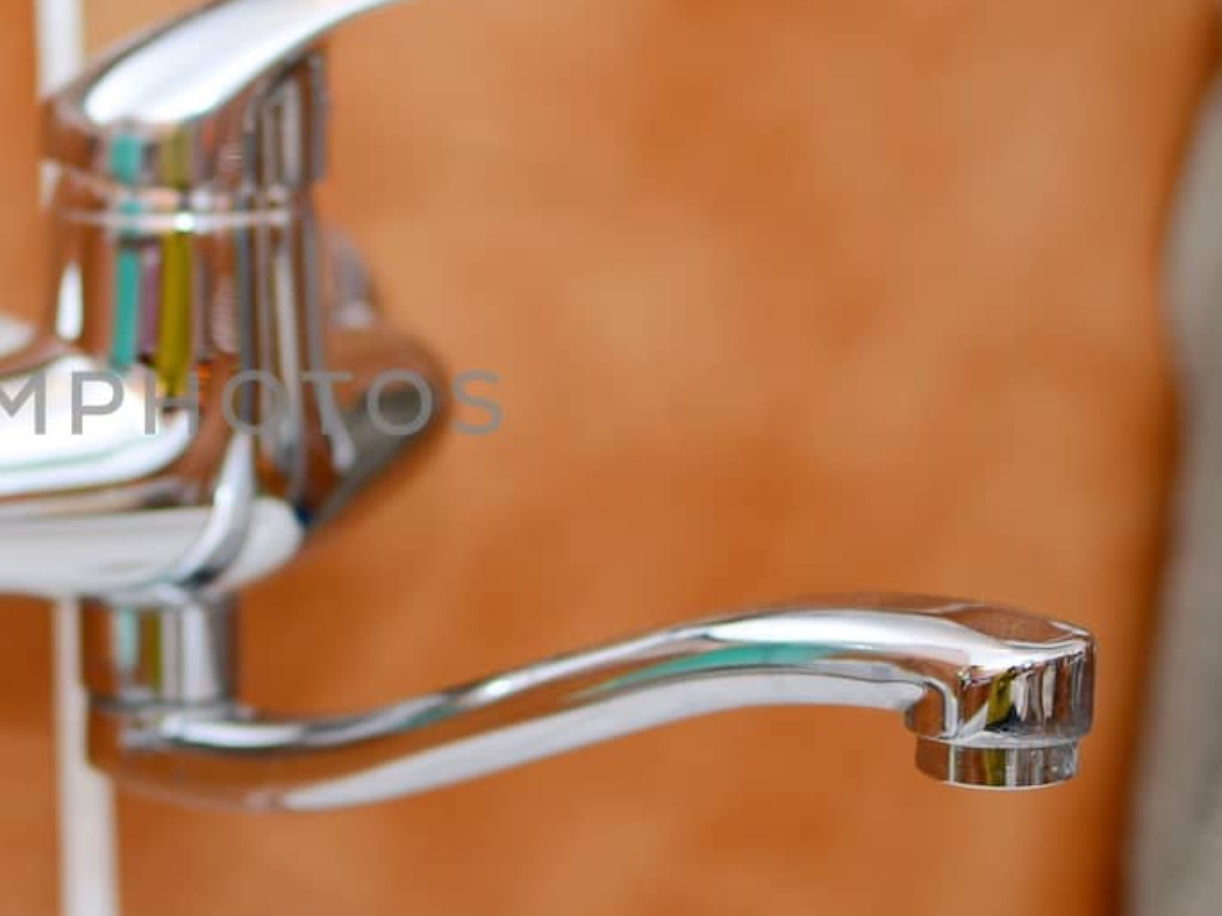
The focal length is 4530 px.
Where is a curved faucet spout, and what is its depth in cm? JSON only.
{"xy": [600, 695], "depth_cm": 72.5}
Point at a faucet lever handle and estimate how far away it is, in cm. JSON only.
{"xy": [256, 72], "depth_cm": 73.7}
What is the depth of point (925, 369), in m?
0.94
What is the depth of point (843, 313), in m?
0.92
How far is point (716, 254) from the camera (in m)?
0.90
